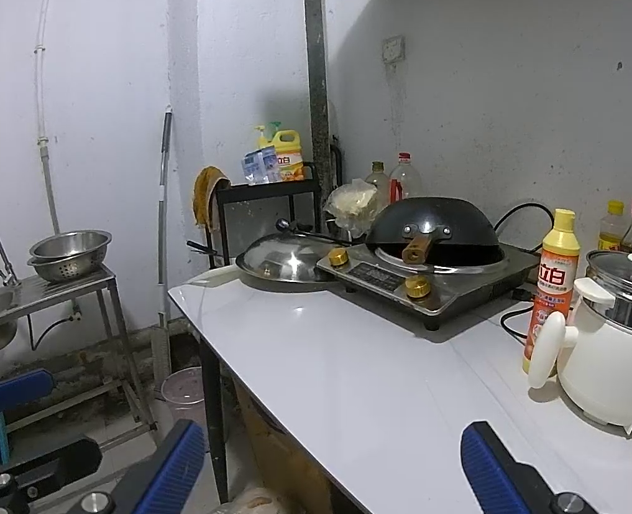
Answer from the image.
Q: How far does the camera sit from the countertop @ (x=387, y=376), in feet?
A: About 1.6 feet.
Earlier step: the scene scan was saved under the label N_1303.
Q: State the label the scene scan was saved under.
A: The scene scan was saved under the label N_1303.
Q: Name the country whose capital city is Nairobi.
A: Kenya
Q: Camera-to-surface at (x=98, y=356) range, in feet?
A: About 5.0 feet.
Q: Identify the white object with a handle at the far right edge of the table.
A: It is a white cooking pot with a lid.
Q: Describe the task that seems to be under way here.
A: A gripper seems to be starting a kitchen task at a table with cookware on it, though it isn't holding anything yet.
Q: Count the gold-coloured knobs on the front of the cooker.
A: There are two gold-coloured knobs.
